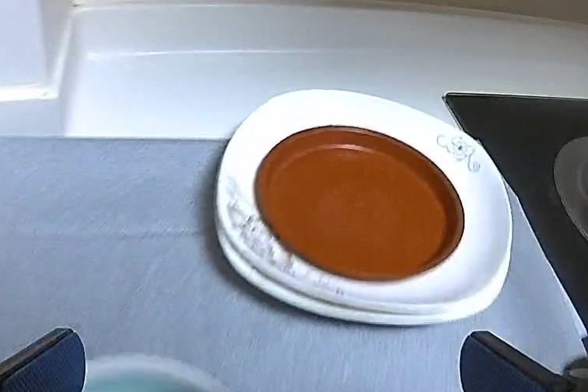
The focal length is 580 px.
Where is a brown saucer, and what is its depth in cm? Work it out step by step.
Position in the image: (360, 204)
Edges: (258, 170), (459, 238)
Span in pixels = √((459 − 258)² + (238 − 170)²) = 212 px
Real span ≈ 15.0 cm
Distance from the camera = focal length × real span / span in pixels = 580 × 15.0 / 212 = 41.0 cm
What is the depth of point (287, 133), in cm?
43.4
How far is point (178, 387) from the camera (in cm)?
26.9
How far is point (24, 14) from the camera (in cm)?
36.7
